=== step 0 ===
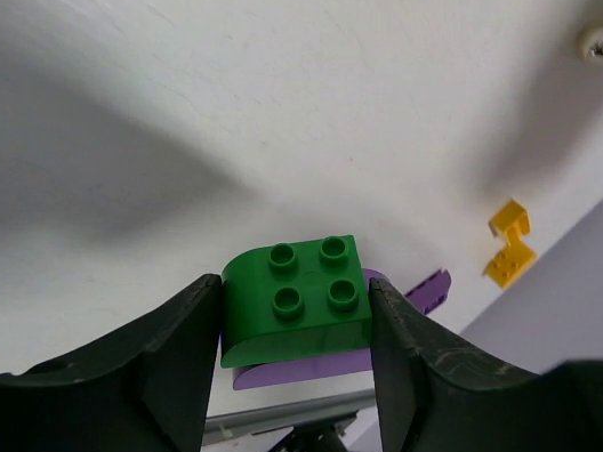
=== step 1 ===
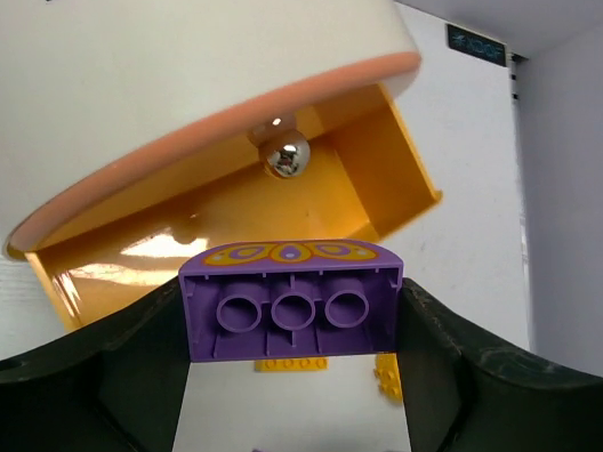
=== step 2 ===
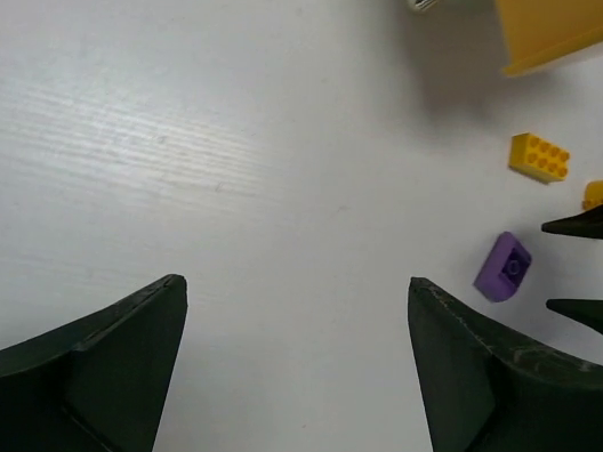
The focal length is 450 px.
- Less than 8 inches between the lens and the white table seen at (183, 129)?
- nope
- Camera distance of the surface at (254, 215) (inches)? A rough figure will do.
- roughly 13 inches
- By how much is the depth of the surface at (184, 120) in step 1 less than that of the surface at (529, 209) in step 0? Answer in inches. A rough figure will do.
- 15 inches
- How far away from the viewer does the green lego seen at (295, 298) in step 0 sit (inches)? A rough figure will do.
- roughly 5 inches
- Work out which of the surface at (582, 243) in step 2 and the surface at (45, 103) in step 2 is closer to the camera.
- the surface at (45, 103) in step 2
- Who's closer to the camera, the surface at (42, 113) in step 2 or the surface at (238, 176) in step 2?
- the surface at (42, 113) in step 2
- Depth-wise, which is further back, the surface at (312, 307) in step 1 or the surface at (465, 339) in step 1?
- the surface at (312, 307) in step 1
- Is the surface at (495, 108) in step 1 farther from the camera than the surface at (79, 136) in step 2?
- yep
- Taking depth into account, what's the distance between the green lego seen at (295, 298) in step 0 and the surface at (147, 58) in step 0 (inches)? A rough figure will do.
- roughly 4 inches
